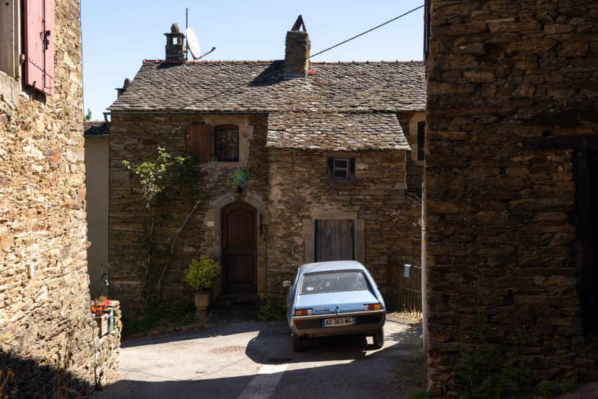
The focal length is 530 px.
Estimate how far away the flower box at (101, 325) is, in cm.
809.4
